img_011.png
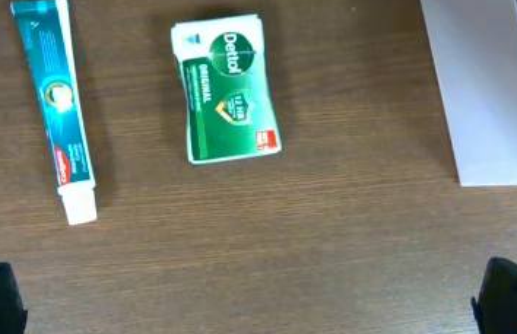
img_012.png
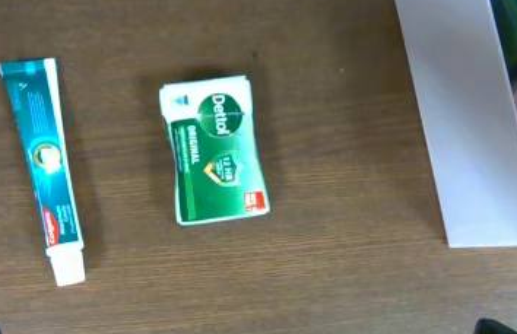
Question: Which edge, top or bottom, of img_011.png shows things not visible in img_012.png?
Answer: Bottom.

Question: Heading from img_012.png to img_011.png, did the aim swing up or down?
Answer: Down.

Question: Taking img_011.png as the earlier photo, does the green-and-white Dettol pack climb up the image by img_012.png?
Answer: No.

